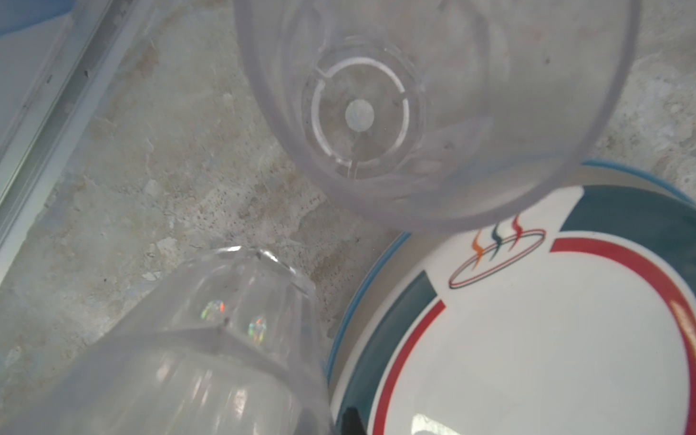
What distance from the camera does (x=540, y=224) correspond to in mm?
122

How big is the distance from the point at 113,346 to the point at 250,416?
0.074 m

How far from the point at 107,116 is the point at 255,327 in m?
0.111

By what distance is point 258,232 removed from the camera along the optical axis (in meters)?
0.150

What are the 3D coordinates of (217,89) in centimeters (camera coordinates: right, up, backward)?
(-5.9, 5.3, -14.4)

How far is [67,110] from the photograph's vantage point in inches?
7.03

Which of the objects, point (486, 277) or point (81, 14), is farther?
point (81, 14)

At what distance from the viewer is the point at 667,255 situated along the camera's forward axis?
0.446 feet

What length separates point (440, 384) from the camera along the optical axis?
0.437ft

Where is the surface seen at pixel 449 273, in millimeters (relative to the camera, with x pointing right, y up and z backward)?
(36, -20, -118)

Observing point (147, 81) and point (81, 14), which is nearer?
point (147, 81)

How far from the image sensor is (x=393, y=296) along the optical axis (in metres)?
0.113

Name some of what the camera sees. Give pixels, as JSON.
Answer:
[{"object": "standing cup", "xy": [431, 88]}]

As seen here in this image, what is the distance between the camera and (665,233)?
0.434 feet

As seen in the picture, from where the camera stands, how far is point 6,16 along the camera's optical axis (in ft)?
0.473

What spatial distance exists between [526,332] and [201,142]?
6.43 inches

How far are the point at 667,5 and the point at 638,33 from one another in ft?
0.062

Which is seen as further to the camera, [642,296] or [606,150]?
[606,150]
